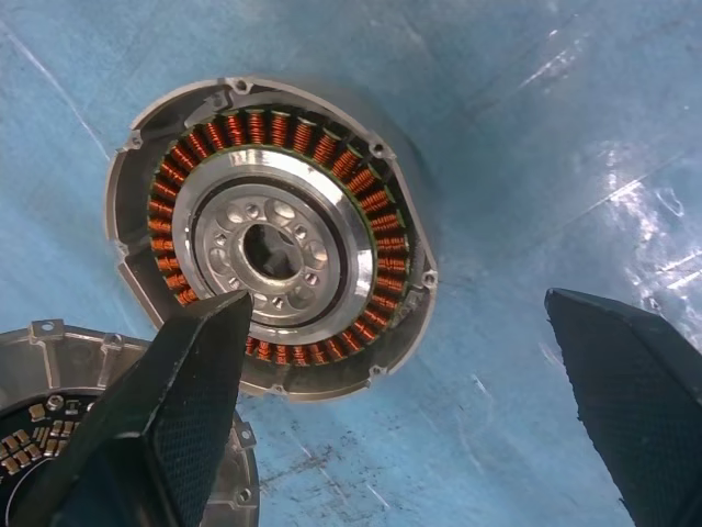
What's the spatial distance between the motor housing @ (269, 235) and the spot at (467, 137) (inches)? 2.4 in.
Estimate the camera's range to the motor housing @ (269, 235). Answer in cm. 12.0 cm.
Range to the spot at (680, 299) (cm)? 12.8 cm.
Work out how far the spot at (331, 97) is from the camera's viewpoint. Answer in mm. 101 mm.
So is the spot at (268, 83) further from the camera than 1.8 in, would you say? Yep.
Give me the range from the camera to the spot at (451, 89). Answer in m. 0.114 m.
